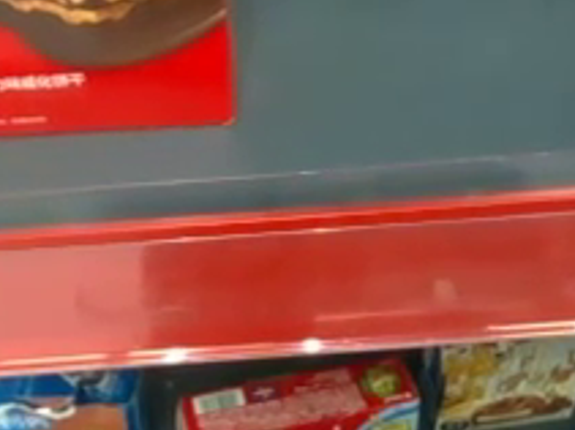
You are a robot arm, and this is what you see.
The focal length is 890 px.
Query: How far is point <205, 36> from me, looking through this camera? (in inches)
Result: 9 inches
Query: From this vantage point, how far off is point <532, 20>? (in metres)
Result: 0.28 metres
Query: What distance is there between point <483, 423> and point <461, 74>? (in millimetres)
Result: 391 millimetres
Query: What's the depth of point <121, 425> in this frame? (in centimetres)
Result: 53 centimetres
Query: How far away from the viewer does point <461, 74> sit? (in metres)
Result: 0.26 metres
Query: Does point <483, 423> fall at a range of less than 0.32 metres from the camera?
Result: No
